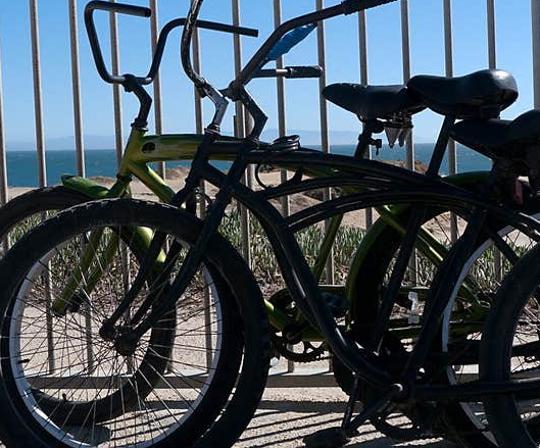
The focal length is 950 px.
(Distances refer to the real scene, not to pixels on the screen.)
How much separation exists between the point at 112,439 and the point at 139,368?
33cm

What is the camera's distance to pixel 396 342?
324cm

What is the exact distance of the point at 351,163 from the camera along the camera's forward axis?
122 inches

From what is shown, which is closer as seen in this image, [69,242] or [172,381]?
[69,242]

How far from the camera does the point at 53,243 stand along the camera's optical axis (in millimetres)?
3122

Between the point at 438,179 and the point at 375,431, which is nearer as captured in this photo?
the point at 438,179

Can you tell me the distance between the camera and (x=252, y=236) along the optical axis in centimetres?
857

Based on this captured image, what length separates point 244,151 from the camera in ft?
10.4

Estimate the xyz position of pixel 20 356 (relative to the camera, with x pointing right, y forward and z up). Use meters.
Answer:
(-0.86, 3.33, -0.46)

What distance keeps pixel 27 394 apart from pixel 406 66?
79.6 inches

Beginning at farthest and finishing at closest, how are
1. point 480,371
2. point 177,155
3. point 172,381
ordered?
point 172,381, point 177,155, point 480,371

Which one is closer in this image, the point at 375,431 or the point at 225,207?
the point at 225,207

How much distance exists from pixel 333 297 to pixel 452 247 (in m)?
0.48

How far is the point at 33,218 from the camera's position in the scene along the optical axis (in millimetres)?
6495

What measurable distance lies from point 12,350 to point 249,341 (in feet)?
2.67

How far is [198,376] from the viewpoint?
3.71m

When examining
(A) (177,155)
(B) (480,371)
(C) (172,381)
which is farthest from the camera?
(C) (172,381)

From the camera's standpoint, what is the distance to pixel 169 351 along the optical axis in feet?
12.0

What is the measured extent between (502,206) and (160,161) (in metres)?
1.29

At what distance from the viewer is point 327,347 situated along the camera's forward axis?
3.32 m

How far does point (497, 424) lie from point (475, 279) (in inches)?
25.9

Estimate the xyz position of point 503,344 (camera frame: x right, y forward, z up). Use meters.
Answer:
(0.70, 2.81, -0.36)

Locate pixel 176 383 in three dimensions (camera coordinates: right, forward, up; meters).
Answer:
(-0.42, 4.24, -0.71)
